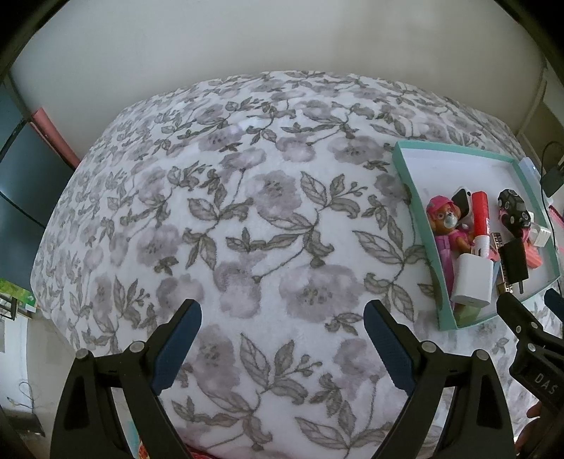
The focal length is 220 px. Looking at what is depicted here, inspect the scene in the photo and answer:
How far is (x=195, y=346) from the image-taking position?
0.188 m

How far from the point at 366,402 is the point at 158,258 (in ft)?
0.901

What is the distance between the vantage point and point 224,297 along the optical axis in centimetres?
20.7

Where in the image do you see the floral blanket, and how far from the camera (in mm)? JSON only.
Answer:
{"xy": [247, 212], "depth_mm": 244}

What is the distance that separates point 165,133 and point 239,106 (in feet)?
0.530

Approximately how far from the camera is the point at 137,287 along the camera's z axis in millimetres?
224

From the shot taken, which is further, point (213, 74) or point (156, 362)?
point (213, 74)

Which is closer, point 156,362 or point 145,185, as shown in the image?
point 156,362

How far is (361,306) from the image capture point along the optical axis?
18.5 centimetres

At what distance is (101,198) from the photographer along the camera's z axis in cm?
31.5

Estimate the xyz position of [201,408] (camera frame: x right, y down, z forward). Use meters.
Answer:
(-0.080, 0.166, 0.159)

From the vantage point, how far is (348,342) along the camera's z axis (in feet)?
0.570

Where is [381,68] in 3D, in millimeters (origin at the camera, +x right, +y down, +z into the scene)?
(239, -416, 350)

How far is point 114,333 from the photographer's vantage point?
20.3 cm

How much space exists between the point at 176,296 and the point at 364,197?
23.8 cm

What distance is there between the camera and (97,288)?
23.3 cm

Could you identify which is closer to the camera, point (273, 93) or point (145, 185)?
point (145, 185)

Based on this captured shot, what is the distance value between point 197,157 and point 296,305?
0.259 m

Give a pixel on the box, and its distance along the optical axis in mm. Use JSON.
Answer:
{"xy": [420, 212], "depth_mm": 194}
